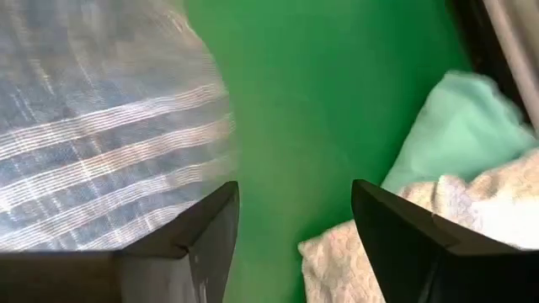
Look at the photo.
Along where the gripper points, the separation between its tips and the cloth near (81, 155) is 1.2 in.
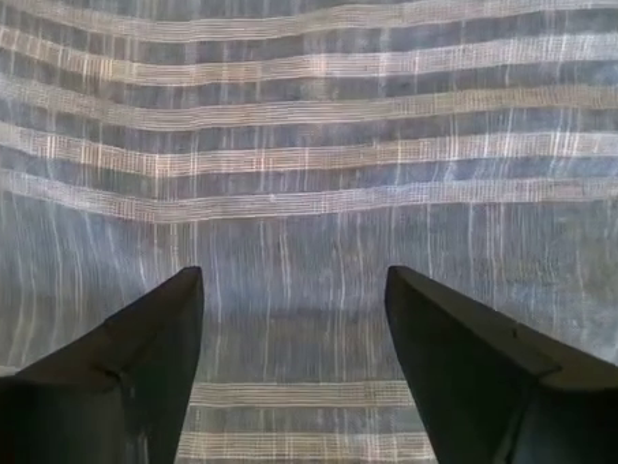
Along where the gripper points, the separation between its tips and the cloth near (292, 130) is 2.7 in.
